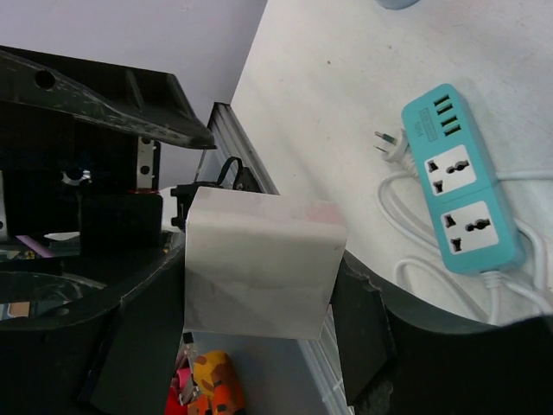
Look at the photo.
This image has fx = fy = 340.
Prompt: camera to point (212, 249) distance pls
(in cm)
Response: 11.7

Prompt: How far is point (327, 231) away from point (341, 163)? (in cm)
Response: 33.5

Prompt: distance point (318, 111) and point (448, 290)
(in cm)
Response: 29.3

